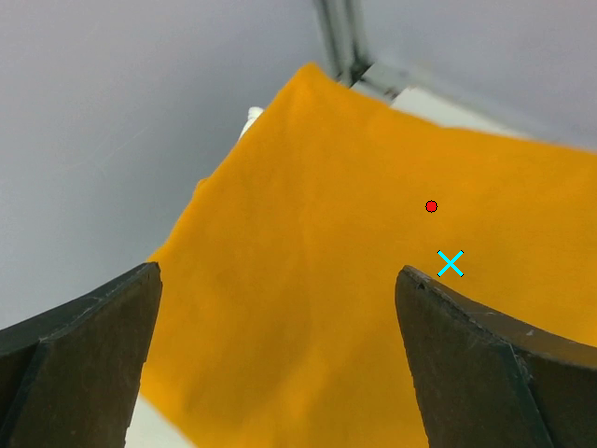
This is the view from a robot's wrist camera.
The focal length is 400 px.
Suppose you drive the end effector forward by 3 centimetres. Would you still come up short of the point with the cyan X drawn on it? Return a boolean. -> True
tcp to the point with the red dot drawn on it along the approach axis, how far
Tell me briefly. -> 8.4 centimetres ahead.
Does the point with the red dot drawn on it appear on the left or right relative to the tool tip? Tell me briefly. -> Looks like right.
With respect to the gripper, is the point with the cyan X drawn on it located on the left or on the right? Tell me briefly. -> Going by the photo, right.
